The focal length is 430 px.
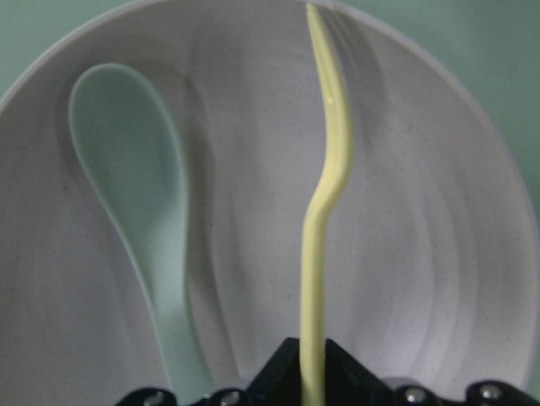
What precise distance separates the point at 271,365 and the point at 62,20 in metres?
0.146

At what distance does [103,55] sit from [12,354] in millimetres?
114

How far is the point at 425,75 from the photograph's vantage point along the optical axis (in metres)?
0.142

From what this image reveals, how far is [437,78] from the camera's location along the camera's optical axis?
0.142 meters

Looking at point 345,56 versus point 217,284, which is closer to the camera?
point 345,56

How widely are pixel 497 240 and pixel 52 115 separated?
0.526ft

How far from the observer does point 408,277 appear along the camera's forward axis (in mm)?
160

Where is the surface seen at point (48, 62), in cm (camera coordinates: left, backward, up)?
(7.1, -14.0, 4.5)

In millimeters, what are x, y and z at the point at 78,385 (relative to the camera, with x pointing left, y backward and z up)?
(75, -168, -71)

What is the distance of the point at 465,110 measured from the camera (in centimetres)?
14.2

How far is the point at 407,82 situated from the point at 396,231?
53 millimetres

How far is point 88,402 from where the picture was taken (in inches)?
6.62

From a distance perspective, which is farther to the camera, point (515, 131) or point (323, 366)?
point (515, 131)

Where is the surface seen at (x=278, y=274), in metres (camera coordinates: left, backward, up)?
(-0.003, -0.165, -0.027)

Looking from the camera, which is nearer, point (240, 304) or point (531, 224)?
point (531, 224)

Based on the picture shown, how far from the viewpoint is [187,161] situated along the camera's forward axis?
163 mm

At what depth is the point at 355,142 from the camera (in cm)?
15.5

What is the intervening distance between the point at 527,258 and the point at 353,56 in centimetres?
8.9

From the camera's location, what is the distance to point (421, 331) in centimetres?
16.1

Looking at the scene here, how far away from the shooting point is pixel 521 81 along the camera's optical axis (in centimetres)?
15.1

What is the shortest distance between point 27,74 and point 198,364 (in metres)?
0.120
